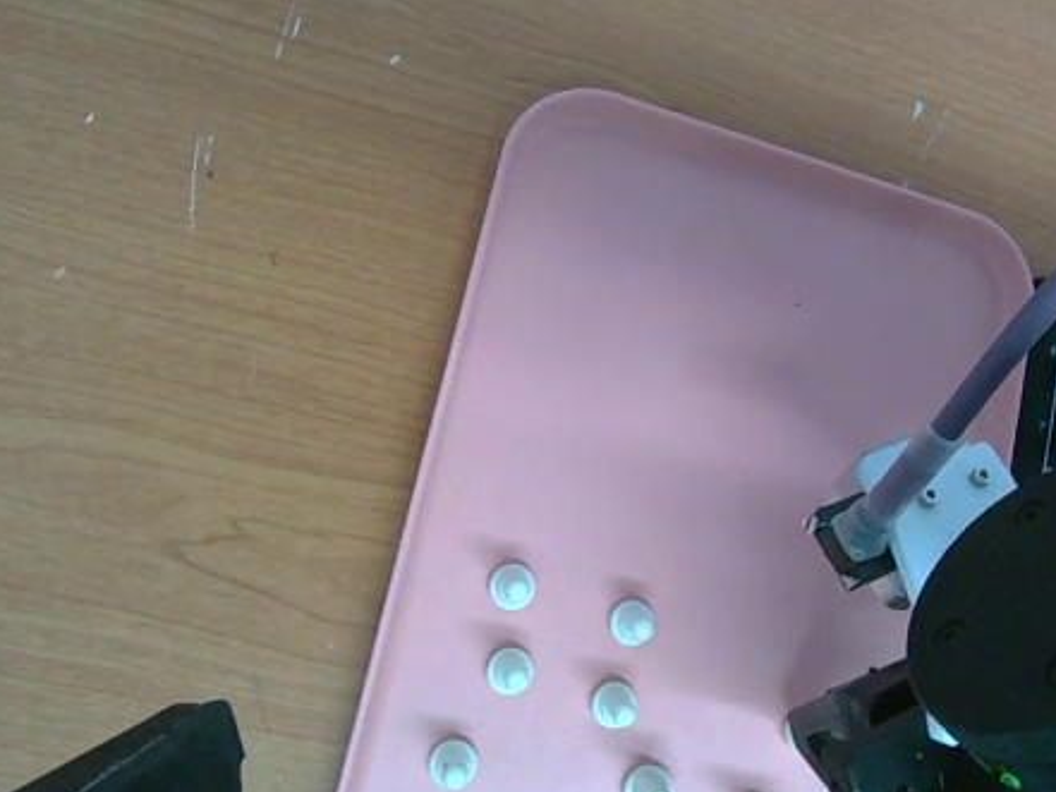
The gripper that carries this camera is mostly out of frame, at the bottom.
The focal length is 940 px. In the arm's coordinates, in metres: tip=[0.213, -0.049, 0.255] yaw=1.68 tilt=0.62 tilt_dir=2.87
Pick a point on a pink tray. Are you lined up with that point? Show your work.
Pink tray: at (707, 312)
Going straight down, the gripper lands at: (500, 612)
Gap right in the image ≈ 0.076 m
Gap up in the image ≈ 0.111 m
Image right, in the arm's axes = (cos(yaw), sin(yaw)) = (cos(1.68), sin(1.68)) = (-0.109, 0.994)
Image up, in the arm's axes = (-sin(yaw), cos(yaw)) = (-0.994, -0.109)
Move = gap right * image right + gap up * image up = 0.076 * (-0.109, 0.994) + 0.111 * (-0.994, -0.109) = (-0.119, 0.063) m
Target = tip + move = (0.213, -0.049) + (-0.119, 0.063) = (0.094, 0.014) m
Length of the move = sqrt((-0.119)^2 + 0.063^2) = 0.135 m
Lined up (within 0.02 m)? 0.135 >= 0.02, so no
